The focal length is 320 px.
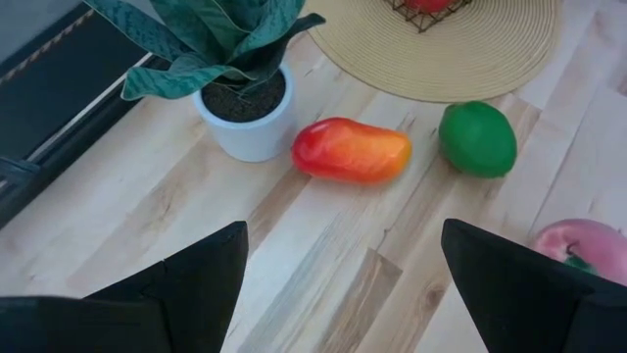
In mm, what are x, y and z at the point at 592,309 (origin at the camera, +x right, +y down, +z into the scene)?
(47, 22, 54)

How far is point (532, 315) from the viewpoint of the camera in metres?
0.067

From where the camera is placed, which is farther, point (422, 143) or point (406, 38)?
point (406, 38)

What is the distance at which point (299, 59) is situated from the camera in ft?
1.334

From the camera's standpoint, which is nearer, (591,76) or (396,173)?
(396,173)

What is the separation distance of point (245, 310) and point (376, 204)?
168 mm

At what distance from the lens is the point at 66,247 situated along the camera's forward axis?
0.318 m

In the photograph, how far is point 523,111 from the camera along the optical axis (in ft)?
1.255

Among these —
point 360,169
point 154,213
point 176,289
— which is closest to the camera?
point 176,289

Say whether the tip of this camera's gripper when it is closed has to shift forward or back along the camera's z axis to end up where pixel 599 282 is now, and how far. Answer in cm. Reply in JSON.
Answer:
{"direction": "back", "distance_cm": 4.7}

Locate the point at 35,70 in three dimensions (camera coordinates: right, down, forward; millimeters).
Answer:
(-1271, -497, 1423)

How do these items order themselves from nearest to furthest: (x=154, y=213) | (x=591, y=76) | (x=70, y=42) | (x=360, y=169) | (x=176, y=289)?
1. (x=176, y=289)
2. (x=360, y=169)
3. (x=154, y=213)
4. (x=591, y=76)
5. (x=70, y=42)

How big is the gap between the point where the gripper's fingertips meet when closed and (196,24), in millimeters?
204

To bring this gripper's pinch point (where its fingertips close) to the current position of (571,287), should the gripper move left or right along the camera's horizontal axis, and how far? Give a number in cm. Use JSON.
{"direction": "right", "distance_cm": 3.9}

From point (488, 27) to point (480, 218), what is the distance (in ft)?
0.893

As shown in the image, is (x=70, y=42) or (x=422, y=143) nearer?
(x=422, y=143)

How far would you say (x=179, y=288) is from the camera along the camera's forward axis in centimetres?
6.5

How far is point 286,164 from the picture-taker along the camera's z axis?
0.354 meters

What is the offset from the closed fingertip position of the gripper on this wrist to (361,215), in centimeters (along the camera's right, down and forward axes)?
(3.7, 1.8, 22.5)

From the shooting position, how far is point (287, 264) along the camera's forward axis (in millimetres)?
315

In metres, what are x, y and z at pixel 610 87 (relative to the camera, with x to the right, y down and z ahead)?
(0.372, -0.116, 0.397)

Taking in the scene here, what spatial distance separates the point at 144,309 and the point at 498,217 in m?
0.358

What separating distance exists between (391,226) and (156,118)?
11.67 inches

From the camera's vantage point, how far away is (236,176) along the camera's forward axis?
0.348 metres

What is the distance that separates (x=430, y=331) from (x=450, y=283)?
0.162 feet

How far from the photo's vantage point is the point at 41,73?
4.647 ft

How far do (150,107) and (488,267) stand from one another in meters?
0.398
